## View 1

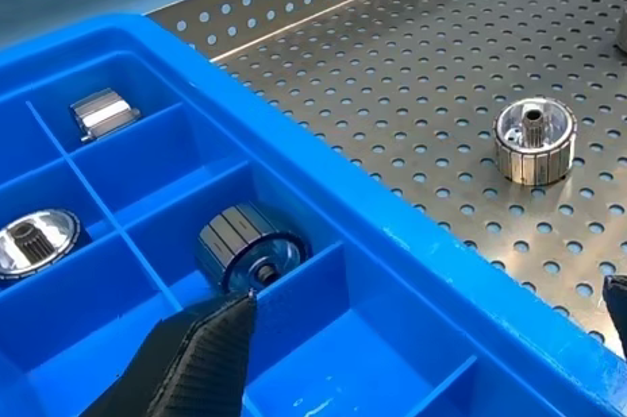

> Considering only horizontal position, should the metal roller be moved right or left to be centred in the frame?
Left
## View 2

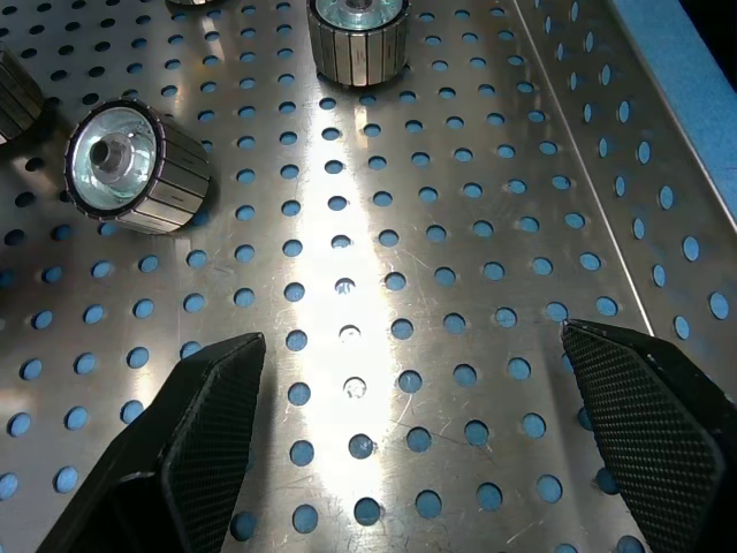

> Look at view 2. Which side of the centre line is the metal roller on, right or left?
Left
